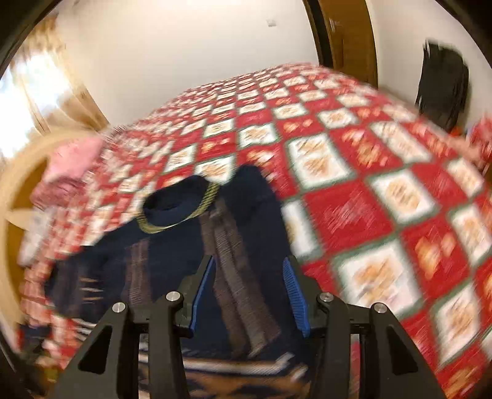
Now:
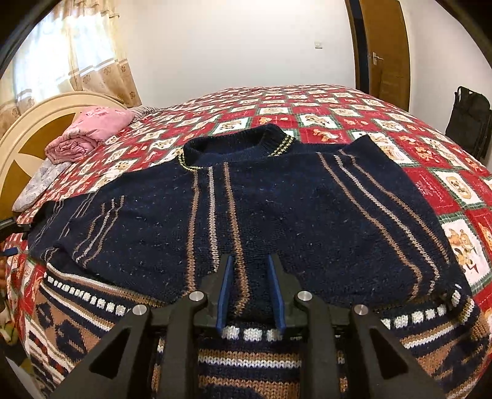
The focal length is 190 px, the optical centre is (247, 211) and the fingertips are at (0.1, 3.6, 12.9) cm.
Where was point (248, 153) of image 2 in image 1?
[183, 208]
